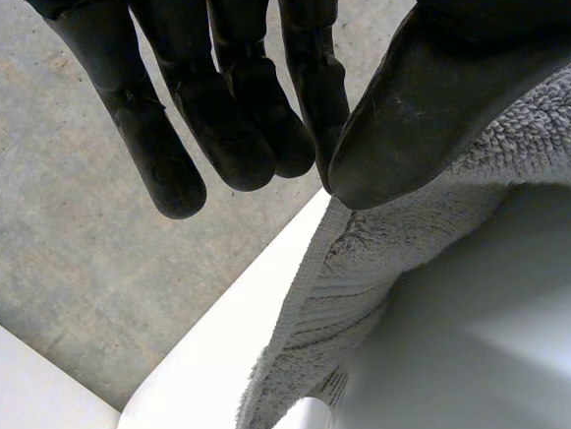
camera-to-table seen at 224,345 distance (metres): 0.461
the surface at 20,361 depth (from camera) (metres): 0.508
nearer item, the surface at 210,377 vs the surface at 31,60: surface at 210,377
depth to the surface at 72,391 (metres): 0.535
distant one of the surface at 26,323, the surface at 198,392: surface at 26,323
